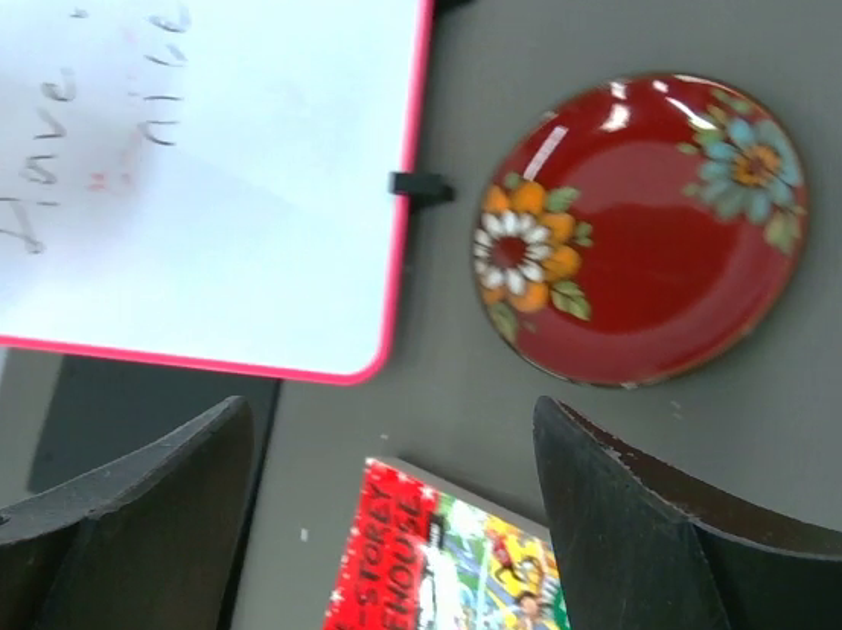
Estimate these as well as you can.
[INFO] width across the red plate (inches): 6.1
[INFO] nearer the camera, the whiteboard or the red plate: red plate
